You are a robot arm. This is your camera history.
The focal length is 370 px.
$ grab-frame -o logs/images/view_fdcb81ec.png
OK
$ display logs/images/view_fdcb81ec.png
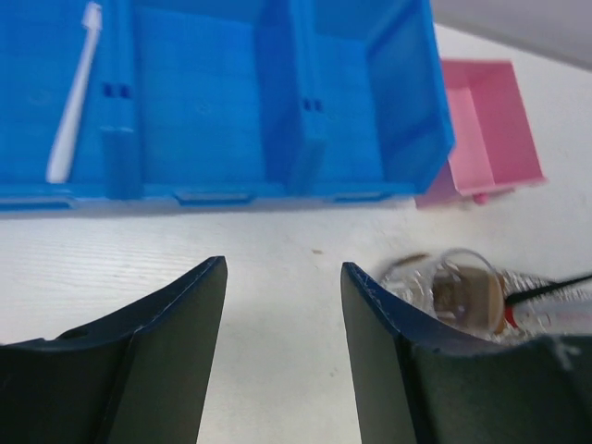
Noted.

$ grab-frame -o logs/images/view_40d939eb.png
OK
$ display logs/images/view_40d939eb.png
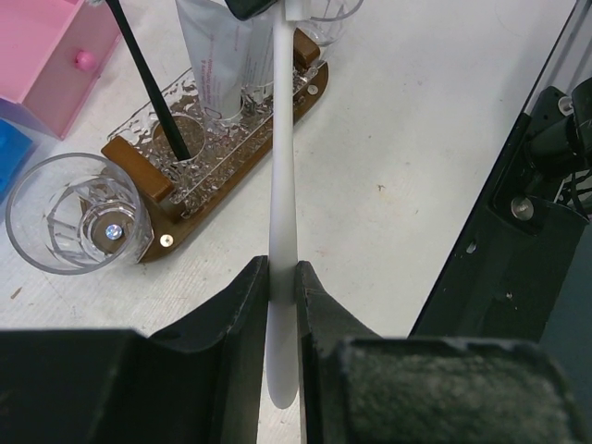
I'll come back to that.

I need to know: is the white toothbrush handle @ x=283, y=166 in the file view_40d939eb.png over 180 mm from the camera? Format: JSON {"answer": false}
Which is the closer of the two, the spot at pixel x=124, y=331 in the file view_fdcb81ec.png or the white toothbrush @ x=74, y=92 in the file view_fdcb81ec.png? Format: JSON {"answer": "spot at pixel x=124, y=331 in the file view_fdcb81ec.png"}
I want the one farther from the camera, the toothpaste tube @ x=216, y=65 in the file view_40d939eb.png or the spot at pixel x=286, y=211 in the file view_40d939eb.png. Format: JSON {"answer": "toothpaste tube @ x=216, y=65 in the file view_40d939eb.png"}
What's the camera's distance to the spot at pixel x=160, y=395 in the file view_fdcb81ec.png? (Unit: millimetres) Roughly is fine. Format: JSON {"answer_mm": 82}
